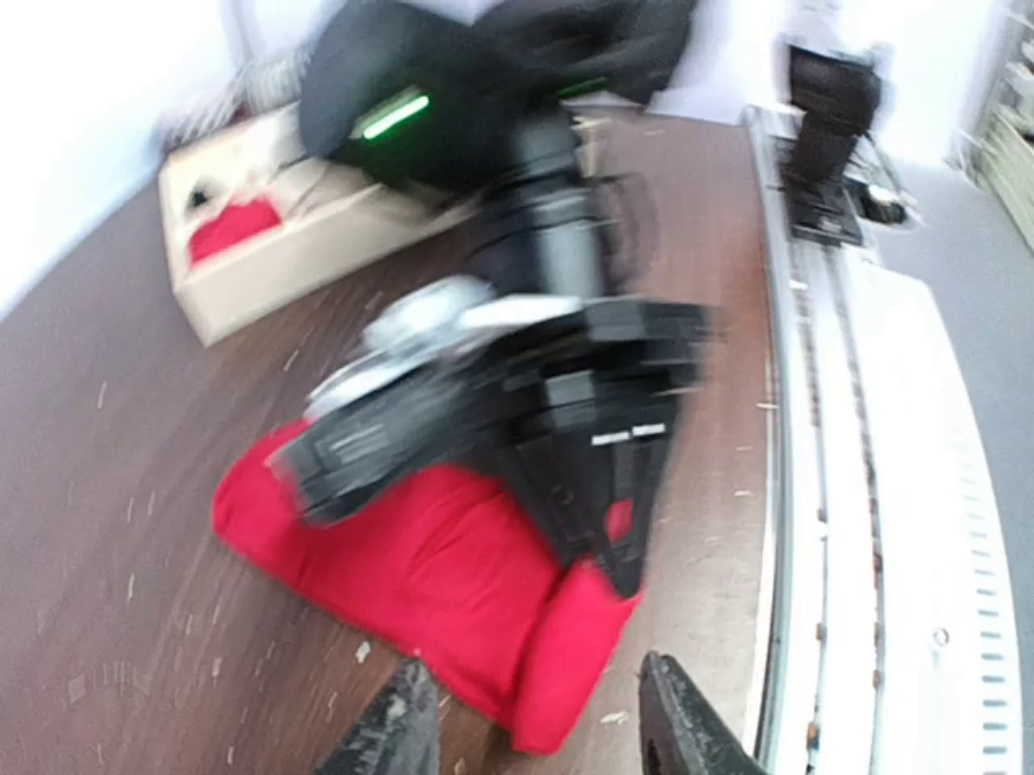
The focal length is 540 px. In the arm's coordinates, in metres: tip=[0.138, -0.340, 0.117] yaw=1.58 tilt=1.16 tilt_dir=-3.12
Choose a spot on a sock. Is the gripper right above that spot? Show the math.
Sock: pixel (435, 565)
Going straight down, the gripper lands at: (547, 733)
Gap right in the image ≈ -0.044 m
Gap up in the image ≈ 0.065 m
Image right, in the arm's axes = (cos(yaw), sin(yaw)) = (cos(1.58), sin(1.58)) = (-0.009, 1.000)
Image up, in the arm's axes = (-sin(yaw), cos(yaw)) = (-1.000, -0.009)
Move = gap right × image right + gap up × image up = -0.044 × (-0.009, 1.000) + 0.065 × (-1.000, -0.009) = (-0.065, -0.045) m
Goal = tip + move = (0.138, -0.340) + (-0.065, -0.045) = (0.073, -0.385) m
Length of the move = √((-0.065)² + (-0.045)²) = 0.079 m
Lined up (within 0.02 m)? 0.079 ≥ 0.02, so no
